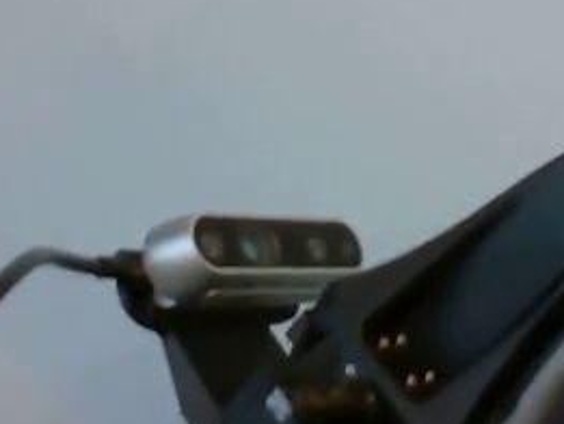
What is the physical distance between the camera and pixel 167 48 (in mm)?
763

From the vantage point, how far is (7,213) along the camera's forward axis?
796 mm

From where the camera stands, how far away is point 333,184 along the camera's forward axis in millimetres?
775

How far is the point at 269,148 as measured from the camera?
2.540ft

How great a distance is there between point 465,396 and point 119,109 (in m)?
0.501

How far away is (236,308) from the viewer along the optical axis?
0.404 meters

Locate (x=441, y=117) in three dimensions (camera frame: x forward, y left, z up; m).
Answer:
(0.754, -0.092, 0.054)

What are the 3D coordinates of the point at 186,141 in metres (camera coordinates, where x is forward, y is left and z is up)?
(0.779, 0.056, 0.042)

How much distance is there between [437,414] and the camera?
308 mm

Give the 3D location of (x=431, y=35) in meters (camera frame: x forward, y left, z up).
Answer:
(0.739, -0.084, 0.099)

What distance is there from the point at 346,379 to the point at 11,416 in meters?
0.559

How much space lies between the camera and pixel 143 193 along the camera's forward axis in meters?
0.790

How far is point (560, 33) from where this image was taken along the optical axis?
28.58 inches

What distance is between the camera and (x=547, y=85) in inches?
29.07

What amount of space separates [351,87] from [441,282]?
44.2 centimetres

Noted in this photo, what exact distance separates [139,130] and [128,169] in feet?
0.082

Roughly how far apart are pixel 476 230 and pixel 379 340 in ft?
0.119
